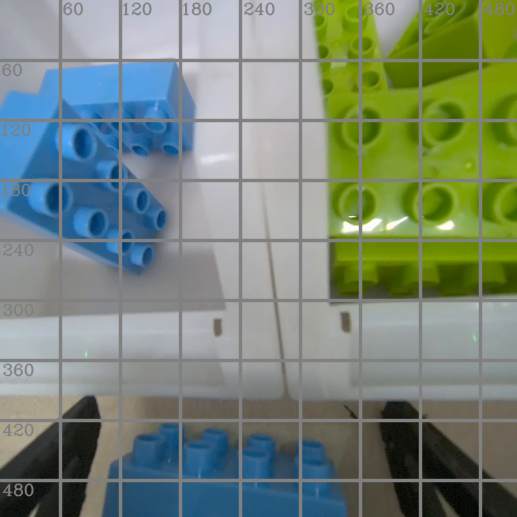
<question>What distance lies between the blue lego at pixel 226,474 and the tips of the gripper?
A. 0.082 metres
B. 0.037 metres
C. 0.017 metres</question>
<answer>C.</answer>
